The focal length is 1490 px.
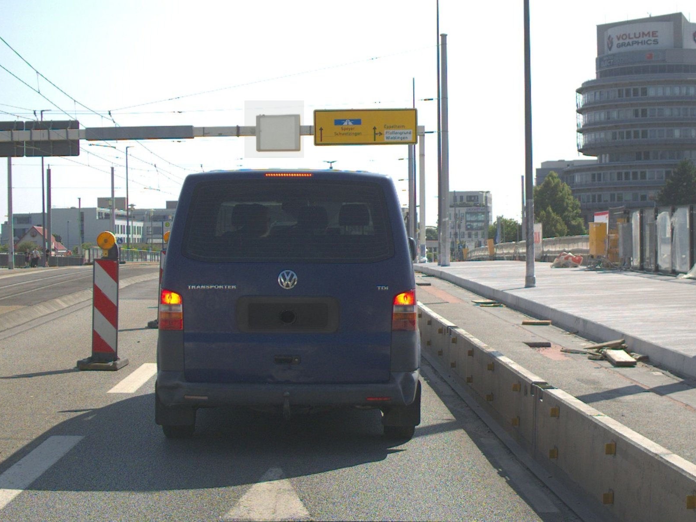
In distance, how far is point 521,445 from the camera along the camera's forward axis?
35.2 ft

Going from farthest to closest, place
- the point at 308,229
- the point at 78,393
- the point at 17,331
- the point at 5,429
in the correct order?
the point at 17,331, the point at 78,393, the point at 5,429, the point at 308,229

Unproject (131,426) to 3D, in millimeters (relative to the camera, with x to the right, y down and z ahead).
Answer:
(-1688, 1283, 11599)

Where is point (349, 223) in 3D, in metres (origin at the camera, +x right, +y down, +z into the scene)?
(0.01, -0.25, 10.01)

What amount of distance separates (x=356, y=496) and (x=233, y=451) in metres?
1.95

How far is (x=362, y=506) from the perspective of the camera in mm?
8353

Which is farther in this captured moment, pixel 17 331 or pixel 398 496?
pixel 17 331

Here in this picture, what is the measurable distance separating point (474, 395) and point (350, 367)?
4.24m

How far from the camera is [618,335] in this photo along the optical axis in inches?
842

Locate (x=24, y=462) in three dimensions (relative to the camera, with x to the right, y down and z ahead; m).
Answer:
(-2.16, 1.33, 9.90)

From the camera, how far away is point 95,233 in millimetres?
16214

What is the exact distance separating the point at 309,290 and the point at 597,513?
2.70m

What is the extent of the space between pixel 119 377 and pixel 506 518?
26.6 ft

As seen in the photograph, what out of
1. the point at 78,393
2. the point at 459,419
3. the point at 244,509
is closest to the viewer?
the point at 244,509

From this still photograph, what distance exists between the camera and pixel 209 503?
8477mm

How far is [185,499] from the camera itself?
28.1 ft

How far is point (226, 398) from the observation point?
9.89 m

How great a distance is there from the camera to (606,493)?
7.93 m

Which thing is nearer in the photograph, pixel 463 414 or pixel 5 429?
pixel 5 429

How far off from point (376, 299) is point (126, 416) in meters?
3.24

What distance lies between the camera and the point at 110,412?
12.5 meters

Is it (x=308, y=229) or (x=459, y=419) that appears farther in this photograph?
(x=459, y=419)

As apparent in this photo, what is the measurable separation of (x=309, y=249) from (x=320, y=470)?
58.1 inches
